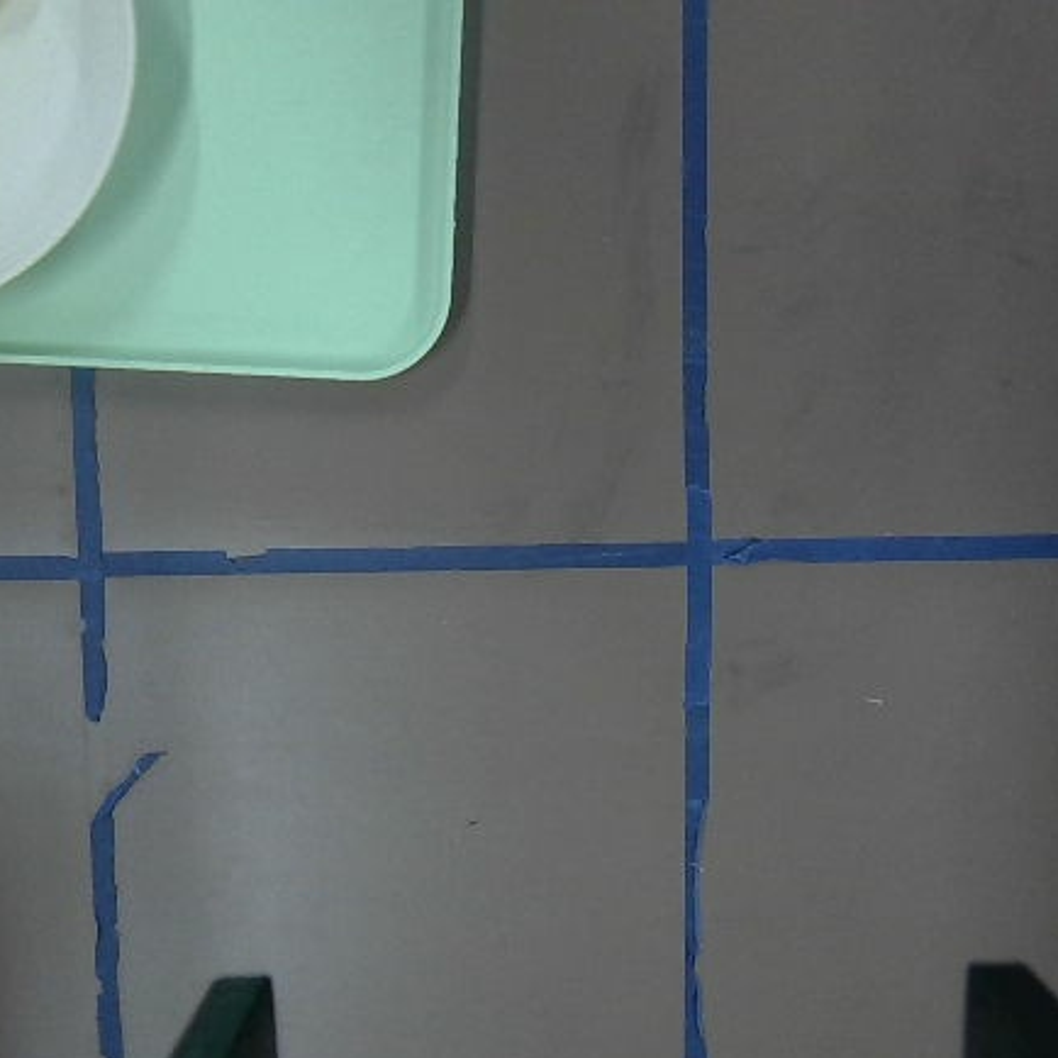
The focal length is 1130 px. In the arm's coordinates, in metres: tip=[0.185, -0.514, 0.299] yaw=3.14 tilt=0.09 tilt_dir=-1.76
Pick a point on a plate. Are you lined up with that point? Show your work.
Plate: pixel (49, 96)
Spot straight below the gripper: (554, 718)
Gap right in the picture ~ -0.189 m
Gap up in the picture ~ 0.247 m
Picture right, in the arm's axes = (cos(yaw), sin(yaw)) = (cos(3.14), sin(3.14)) = (-1.000, 0.002)
Picture up, in the arm's axes = (-sin(yaw), cos(yaw)) = (-0.002, -1.000)
Move = gap right * picture right + gap up * picture up = -0.189 * (-1.000, 0.002) + 0.247 * (-0.002, -1.000) = (0.189, -0.247) m
New position = tip + move = (0.185, -0.514) + (0.189, -0.247) = (0.374, -0.761) m
Distance to move = sqrt(0.189**2 + (-0.247)**2) = 0.311 m
Lined up (within 0.02 m)? 0.311 >= 0.02, so no
